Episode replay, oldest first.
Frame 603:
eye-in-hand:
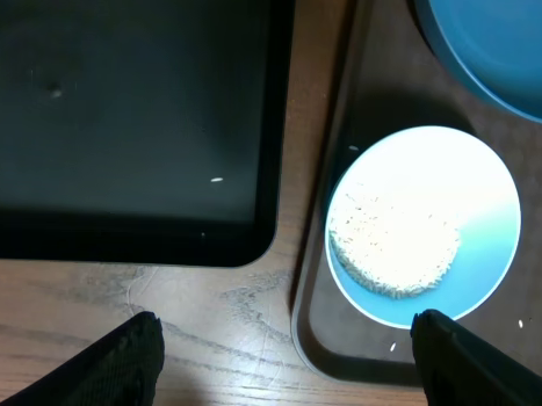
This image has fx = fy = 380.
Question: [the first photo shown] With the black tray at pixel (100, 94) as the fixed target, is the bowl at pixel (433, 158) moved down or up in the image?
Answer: Up

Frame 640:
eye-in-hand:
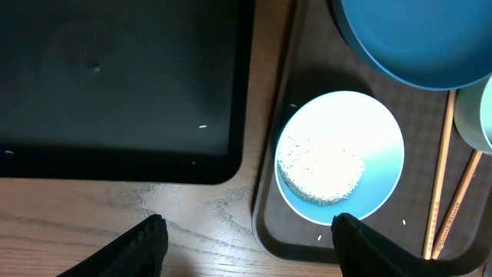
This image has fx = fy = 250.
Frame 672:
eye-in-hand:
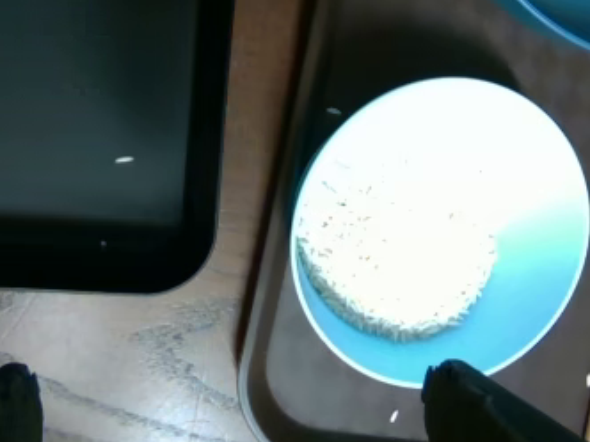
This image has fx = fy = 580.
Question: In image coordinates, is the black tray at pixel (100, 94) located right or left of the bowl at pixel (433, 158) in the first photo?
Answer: Left

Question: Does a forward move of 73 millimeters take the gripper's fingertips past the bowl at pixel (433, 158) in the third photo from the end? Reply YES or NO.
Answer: NO

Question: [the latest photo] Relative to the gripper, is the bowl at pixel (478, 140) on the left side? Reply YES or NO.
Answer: NO

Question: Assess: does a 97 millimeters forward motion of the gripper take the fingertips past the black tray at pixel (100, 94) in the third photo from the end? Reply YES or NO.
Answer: NO

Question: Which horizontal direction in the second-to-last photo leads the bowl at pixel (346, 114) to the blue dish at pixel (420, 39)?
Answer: Right

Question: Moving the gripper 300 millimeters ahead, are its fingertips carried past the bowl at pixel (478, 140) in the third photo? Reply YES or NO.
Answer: YES

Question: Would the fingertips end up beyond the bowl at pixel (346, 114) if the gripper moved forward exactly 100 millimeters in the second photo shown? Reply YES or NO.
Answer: NO

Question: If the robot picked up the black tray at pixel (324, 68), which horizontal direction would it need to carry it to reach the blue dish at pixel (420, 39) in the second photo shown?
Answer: Right

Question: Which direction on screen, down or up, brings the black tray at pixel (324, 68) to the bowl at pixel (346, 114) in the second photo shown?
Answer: Down

